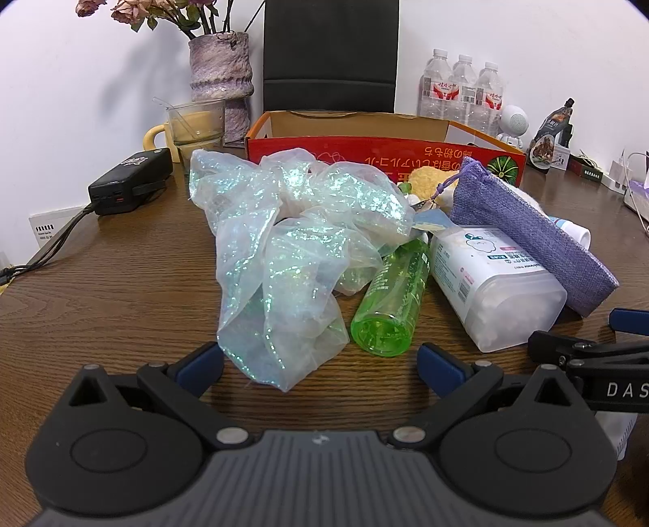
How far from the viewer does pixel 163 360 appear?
15.0cm

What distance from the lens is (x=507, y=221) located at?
172mm

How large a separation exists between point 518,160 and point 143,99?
2.619ft

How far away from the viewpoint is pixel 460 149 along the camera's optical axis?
0.284m

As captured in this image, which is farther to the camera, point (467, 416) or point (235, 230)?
point (235, 230)

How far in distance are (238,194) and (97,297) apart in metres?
0.147

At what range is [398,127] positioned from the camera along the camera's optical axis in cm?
47.3

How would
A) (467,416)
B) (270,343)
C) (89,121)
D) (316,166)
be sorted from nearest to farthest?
1. (467,416)
2. (270,343)
3. (316,166)
4. (89,121)

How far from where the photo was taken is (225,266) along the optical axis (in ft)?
0.431

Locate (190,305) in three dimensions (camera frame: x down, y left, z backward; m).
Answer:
(0.021, 0.087, -0.187)

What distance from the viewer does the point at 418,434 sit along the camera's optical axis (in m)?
0.060

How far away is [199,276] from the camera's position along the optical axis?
21.1 cm

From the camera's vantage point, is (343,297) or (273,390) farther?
(343,297)

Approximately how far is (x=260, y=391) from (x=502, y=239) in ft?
0.566

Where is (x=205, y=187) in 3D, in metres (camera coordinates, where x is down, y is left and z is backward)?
(-0.051, 0.070, -0.165)

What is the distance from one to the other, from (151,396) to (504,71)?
33.95 inches

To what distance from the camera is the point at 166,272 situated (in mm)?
216

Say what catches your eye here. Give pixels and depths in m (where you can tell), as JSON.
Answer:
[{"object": "flower vase", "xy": [221, 73], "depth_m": 0.461}, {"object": "red cardboard box", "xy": [365, 152], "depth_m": 0.283}, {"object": "purple pouch", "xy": [527, 231], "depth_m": 0.157}, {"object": "black charger", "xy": [130, 182], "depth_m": 0.292}, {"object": "green bottle", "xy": [391, 300], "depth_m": 0.150}, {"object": "glass cup", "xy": [199, 123]}]
